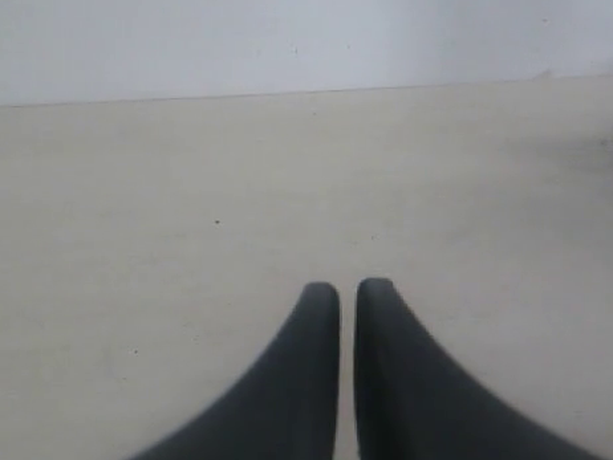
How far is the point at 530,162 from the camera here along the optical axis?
549 millimetres

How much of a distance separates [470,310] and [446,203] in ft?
0.40

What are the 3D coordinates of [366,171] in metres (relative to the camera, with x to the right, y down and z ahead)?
(0.050, -0.048, 0.539)

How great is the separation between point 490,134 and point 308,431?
56.3 centimetres

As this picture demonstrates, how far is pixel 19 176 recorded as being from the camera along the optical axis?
536 mm

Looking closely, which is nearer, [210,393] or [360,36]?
[210,393]

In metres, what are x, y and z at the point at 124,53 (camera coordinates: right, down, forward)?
(-0.175, -0.170, 0.631)

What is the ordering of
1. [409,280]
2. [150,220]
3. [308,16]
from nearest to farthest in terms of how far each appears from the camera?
[409,280]
[150,220]
[308,16]

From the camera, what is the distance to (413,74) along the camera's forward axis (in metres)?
0.68

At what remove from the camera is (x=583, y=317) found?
39.3 centimetres

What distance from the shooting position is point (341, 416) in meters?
0.34

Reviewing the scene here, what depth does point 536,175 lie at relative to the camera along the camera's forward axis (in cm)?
53.1

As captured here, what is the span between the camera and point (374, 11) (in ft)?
2.07

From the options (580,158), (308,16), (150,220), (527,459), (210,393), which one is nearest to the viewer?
(527,459)

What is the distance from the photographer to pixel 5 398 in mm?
353

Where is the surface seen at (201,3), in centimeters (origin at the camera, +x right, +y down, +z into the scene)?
(-9.9, -21.3, 60.8)

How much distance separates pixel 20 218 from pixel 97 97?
20.9 cm

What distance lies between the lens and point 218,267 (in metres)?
0.44

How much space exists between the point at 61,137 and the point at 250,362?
32.9 centimetres

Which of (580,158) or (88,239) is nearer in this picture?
(88,239)

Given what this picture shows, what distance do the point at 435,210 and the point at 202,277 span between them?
0.18 m

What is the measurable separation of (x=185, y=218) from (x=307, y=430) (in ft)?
1.40

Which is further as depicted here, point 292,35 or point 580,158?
point 292,35
